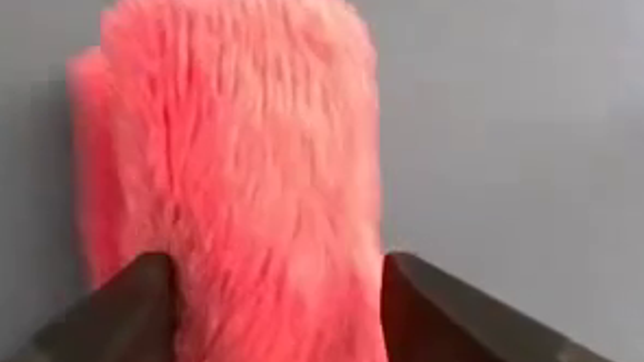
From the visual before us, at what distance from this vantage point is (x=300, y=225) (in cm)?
11.4

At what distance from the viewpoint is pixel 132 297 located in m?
0.085

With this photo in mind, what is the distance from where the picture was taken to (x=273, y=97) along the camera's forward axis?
0.380 ft

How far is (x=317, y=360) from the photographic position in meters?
0.112

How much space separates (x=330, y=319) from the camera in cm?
11.4

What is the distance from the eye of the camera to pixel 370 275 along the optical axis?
119 mm

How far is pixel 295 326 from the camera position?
0.111 m

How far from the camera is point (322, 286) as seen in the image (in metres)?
0.114
